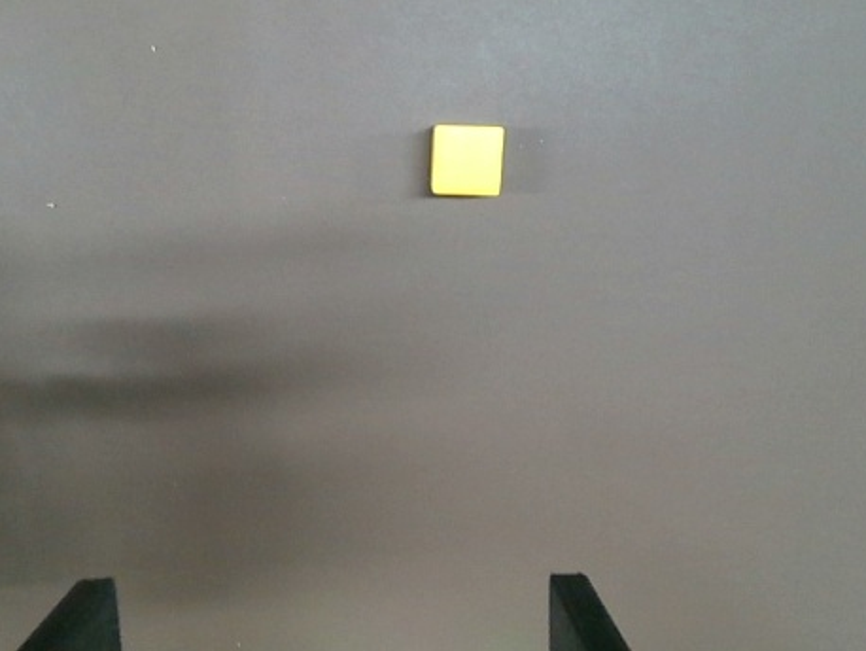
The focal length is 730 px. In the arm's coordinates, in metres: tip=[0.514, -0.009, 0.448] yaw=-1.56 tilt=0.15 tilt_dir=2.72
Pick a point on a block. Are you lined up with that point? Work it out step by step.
Block: pixel (467, 159)
Where the gripper would land: (398, 256)
Error right in the image ≈ 0.053 m
Error up in the image ≈ 0.077 m
Image right, in the arm's axes = (cos(yaw), sin(yaw)) = (cos(-1.56), sin(-1.56)) = (0.011, -1.000)
Image up, in the arm's axes = (-sin(yaw), cos(yaw)) = (1.000, 0.011)
Move = error right × image right + error up × image up = 0.053 × (0.011, -1.000) + 0.077 × (1.000, 0.011) = (0.078, -0.052) m
Target = tip + move = (0.514, -0.009) + (0.078, -0.052) = (0.592, -0.061) m
Distance to move = √(0.078² + (-0.052)²) = 0.094 m
Lined up (within 0.02 m)? 0.094 ≥ 0.02, so no
